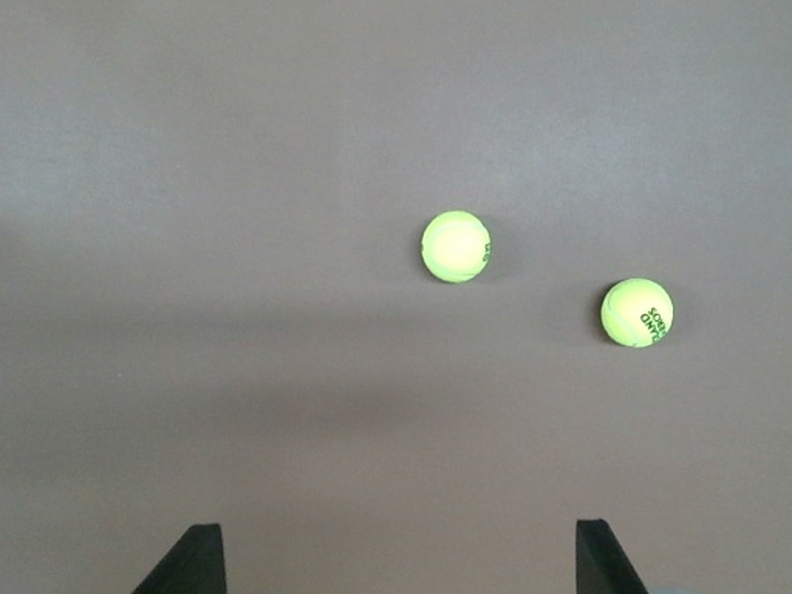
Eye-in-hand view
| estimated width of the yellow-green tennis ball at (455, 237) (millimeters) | 65 |
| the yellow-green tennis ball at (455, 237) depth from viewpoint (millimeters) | 563 |
